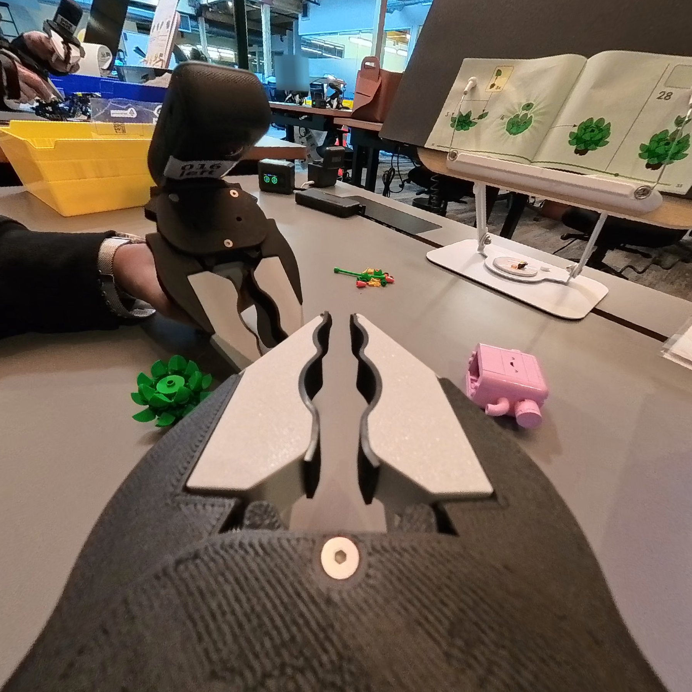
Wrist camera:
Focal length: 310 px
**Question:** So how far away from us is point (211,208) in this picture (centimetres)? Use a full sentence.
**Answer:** The range from the camera to point (211,208) is 20.7 cm.

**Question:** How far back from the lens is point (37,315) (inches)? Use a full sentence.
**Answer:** Point (37,315) lies at roughly 9.4 in from the camera.

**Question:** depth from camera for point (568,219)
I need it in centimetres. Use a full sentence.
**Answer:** Measured from the camera, point (568,219) is 174.0 cm away.

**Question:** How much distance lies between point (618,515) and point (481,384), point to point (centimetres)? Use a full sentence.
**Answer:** Measured in 3D, the distance from point (618,515) to point (481,384) is 10.5 cm.

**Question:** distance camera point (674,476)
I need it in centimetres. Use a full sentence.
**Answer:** From the viewpoint of this photo, point (674,476) is 21.5 cm away.

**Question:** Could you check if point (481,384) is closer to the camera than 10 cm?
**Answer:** Nope.

